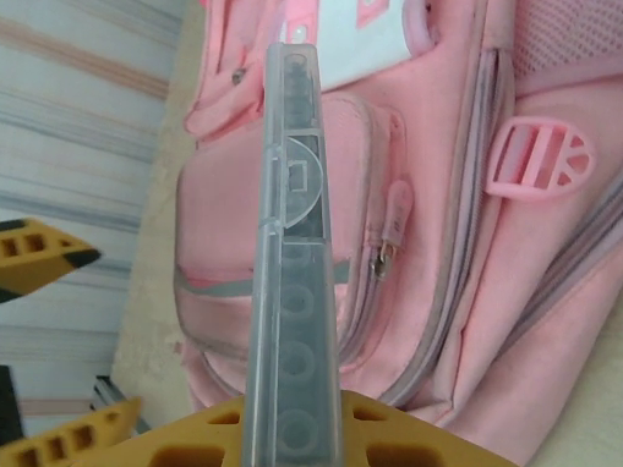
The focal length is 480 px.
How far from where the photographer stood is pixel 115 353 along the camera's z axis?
2.307ft

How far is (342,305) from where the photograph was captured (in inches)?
8.31

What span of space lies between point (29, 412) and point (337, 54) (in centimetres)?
71.9

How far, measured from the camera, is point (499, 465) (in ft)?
0.21

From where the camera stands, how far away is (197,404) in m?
0.35

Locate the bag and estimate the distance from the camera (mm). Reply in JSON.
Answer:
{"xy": [542, 258], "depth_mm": 189}

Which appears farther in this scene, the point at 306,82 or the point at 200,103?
the point at 200,103

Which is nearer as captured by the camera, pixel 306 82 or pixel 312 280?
pixel 312 280

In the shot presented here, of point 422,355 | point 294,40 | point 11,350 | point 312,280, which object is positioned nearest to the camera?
point 312,280

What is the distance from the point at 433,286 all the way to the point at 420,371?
36 mm

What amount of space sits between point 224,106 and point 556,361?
0.27 m

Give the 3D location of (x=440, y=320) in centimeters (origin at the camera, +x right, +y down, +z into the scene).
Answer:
(5.3, 3.6, 20.0)

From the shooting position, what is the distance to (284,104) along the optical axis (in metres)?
0.10

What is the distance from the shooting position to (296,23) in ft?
0.96

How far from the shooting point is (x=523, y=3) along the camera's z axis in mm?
218

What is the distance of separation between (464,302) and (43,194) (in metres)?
0.67

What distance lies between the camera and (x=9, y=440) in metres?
0.24

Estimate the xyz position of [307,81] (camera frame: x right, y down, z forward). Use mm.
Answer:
(-1, -32, 101)
